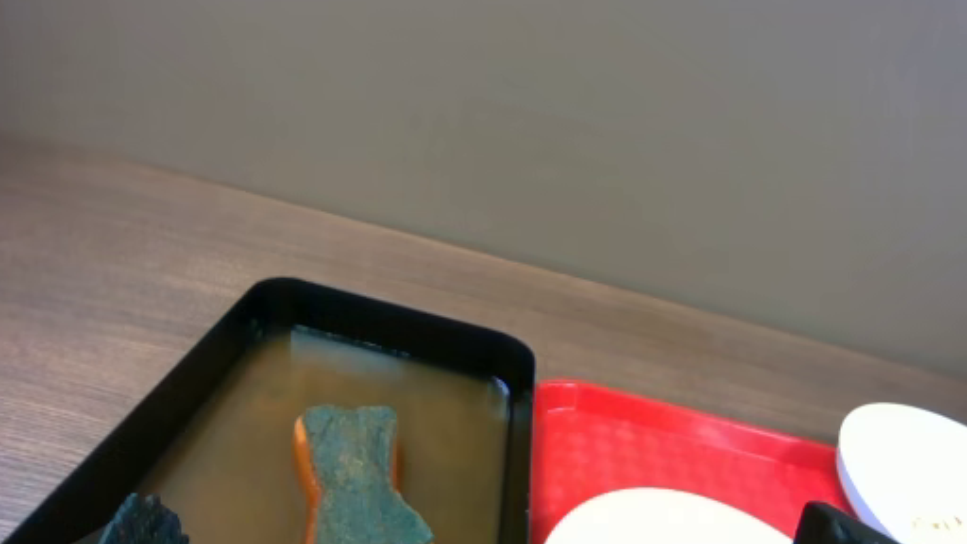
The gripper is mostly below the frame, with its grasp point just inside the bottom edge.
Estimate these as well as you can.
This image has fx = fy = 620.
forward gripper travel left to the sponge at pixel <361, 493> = 14.4 cm
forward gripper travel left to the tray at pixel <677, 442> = 27.1 cm
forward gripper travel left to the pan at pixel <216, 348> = 23.4 cm
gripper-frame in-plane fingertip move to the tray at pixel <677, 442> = right by 12.9 cm; down by 18.9 cm
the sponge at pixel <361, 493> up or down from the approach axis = down
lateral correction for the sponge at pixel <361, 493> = left
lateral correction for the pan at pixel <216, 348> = left
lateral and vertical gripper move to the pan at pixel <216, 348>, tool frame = left by 15.5 cm; down by 9.5 cm
